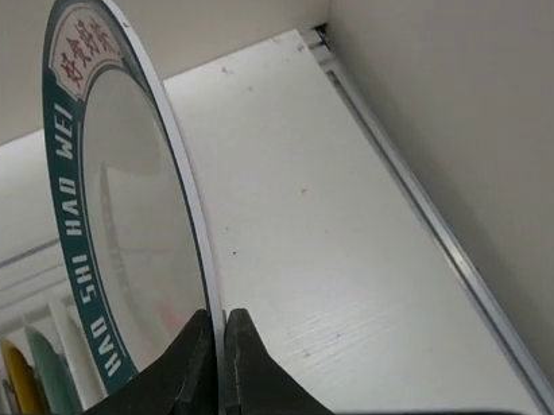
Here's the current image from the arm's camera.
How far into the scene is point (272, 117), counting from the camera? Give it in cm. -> ~65.8 cm
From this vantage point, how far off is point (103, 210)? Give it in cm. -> ~23.4 cm
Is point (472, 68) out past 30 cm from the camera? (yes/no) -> yes
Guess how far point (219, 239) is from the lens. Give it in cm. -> ~58.5 cm
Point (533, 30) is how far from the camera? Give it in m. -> ~0.426 m
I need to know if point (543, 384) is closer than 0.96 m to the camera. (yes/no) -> yes
